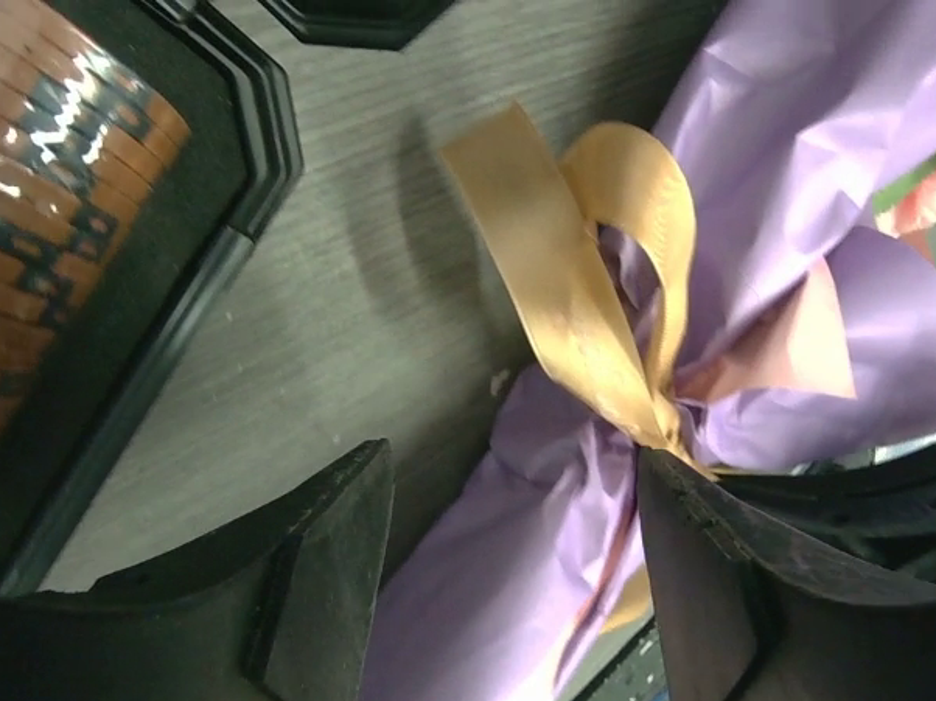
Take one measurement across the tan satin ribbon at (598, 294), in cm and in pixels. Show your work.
Actual size ≈ 4.4 cm
Edges: (525, 330), (692, 250)
Apparent size = √((692 − 525)² + (330 − 250)²) = 185 px
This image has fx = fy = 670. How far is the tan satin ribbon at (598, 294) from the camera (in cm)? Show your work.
Distance from the camera = focal length × actual size / apparent size = 670 × 4.4 / 185 = 15.9 cm
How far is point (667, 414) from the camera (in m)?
0.196
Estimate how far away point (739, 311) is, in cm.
19.7
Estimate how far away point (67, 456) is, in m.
0.104
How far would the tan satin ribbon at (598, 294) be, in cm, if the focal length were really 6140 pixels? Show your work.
Distance from the camera = focal length × actual size / apparent size = 6140 × 4.4 / 185 = 146.0 cm
